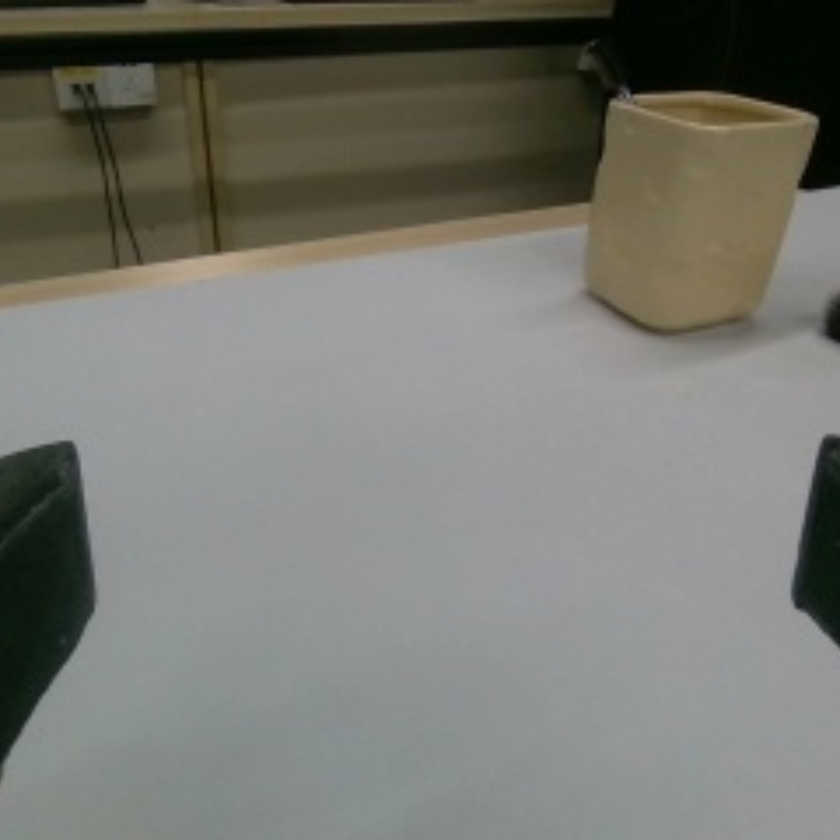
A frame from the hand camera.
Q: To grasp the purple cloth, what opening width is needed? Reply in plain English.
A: I don't see the purple cloth anywhere in the frame.
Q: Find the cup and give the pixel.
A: (694,208)
